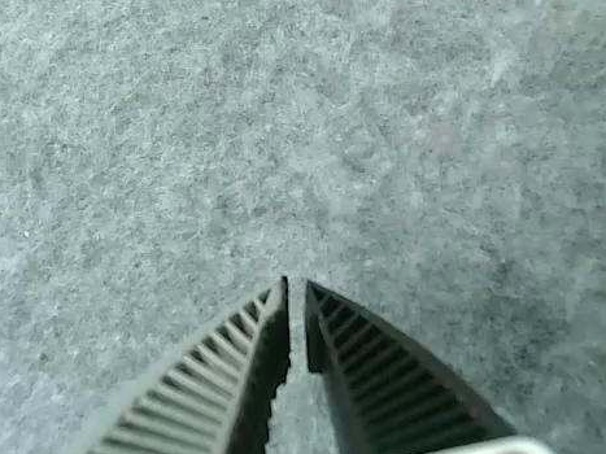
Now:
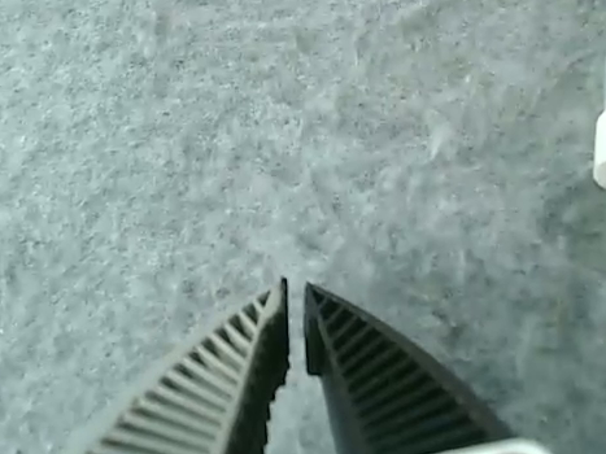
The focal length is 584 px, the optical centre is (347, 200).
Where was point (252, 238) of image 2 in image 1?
[292, 156]
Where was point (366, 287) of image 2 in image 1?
[412, 216]
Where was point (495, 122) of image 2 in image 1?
[564, 50]
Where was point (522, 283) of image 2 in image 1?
[580, 223]
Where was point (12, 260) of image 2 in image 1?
[37, 161]
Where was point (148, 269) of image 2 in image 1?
[181, 180]
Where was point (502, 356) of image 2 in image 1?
[552, 296]
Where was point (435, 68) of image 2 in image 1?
out of view
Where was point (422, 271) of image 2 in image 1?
[473, 203]
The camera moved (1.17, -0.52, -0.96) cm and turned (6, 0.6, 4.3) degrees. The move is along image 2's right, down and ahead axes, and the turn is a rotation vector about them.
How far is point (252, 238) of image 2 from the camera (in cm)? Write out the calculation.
In image 1: (292, 156)
Lens distortion: small
Without the rotation = (292, 156) rotated by (-6, -0.6, -4.3) degrees = (285, 222)
Parallax in x = 285 - 252 = 33 px
Pixels from centre = 285 - 347 = -62 px
Depth = (focal length * move right - pixels from centre * move ahead) / parallax = (584 * 1.17 - (-62) * (-0.96)) / 33 = (683.28 - 59.52) / 33 = 623.76 / 33 = 18.9 cm
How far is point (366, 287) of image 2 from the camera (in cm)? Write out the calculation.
In image 1: (412, 216)
Lens distortion: small
Without the rotation = (412, 216) rotated by (-6, -0.6, -4.3) degrees = (410, 273)
Parallax in x = 410 - 366 = 44 px
Pixels from centre = 410 - 347 = 63 px
Depth = (focal length * move right - pixels from centre * move ahead) / parallax = (584 * 1.17 - 63 * (-0.96)) / 44 = (683.28 - (-60.48)) / 44 = 743.76 / 44 = 16.9 cm
